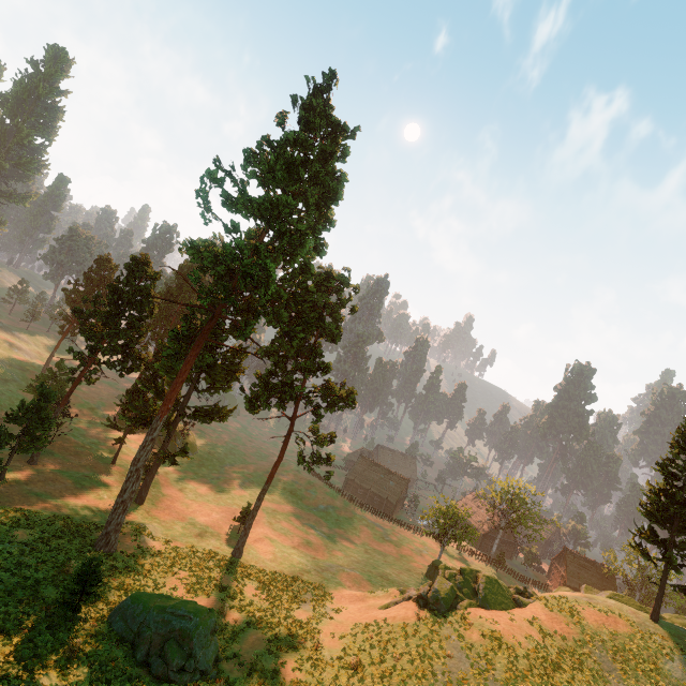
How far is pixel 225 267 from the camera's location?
3128 cm

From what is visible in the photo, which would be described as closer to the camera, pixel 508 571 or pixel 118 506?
pixel 118 506

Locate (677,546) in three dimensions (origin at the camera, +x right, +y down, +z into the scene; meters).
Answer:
(26.89, 16.30, 27.53)

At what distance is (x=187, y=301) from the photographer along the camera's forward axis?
2361 inches

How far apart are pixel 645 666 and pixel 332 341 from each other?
31744 millimetres

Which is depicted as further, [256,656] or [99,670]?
[256,656]

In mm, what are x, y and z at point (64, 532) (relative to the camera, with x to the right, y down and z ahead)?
(-21743, 14789, 26812)

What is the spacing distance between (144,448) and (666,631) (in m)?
41.6

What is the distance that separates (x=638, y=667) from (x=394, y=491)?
172ft

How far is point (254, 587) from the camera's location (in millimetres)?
28531

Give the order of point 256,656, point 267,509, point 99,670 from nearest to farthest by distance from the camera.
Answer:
point 99,670 < point 256,656 < point 267,509

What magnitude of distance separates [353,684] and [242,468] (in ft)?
154

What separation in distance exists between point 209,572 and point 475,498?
68577 millimetres

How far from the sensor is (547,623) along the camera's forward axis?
82.6 ft

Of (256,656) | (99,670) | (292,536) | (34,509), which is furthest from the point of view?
(292,536)

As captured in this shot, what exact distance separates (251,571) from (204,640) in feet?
43.5

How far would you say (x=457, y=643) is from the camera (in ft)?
69.6

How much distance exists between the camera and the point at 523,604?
27344 mm

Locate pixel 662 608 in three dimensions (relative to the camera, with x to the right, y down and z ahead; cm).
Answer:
(6961, 5772, 7462)

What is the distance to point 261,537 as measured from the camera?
4050 centimetres

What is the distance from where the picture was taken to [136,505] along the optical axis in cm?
3659

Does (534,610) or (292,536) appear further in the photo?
(292,536)

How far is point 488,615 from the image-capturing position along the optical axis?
78.8ft
